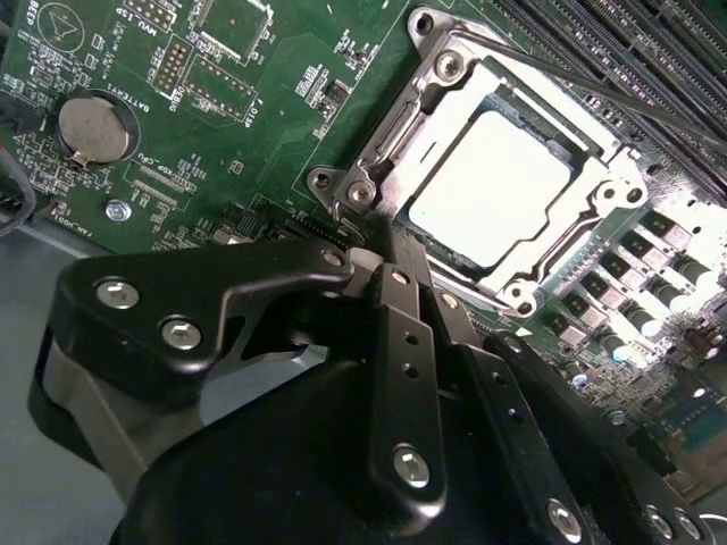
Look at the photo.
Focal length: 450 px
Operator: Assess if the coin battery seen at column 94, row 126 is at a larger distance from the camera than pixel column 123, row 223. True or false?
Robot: False.
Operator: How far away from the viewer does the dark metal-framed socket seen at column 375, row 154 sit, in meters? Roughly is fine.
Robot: 0.14m.
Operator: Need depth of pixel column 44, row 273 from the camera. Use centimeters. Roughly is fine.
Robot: 14cm.
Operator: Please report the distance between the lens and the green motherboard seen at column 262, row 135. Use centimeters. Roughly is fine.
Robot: 14cm.
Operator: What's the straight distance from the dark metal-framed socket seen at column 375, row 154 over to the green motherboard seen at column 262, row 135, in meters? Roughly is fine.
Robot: 0.04m.
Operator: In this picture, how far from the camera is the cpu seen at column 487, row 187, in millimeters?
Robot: 147mm.
